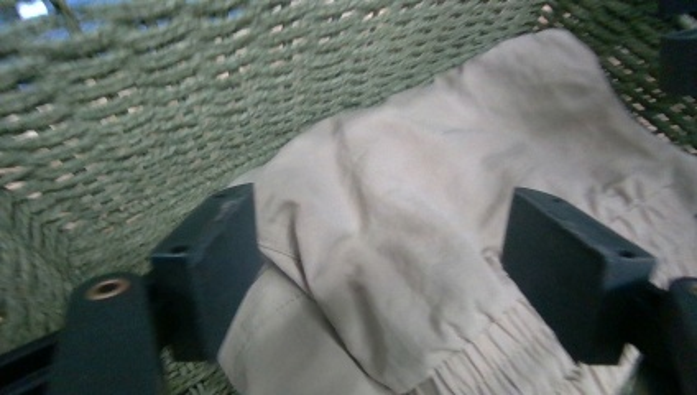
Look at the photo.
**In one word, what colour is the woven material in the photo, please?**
Green

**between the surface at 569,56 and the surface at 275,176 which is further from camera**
The surface at 569,56

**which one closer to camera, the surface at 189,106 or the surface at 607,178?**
The surface at 189,106

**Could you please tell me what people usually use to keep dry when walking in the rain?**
An umbrella or a raincoat

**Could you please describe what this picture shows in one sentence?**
A crumpled beige piece of fabric with a gathered, elastic-looking section lies against a green woven surface, with dark gripper jaws on either side.

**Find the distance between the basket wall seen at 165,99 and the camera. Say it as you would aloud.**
Six inches

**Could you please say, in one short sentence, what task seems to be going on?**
The gripper seems to be picking up or placing a piece of fabric.

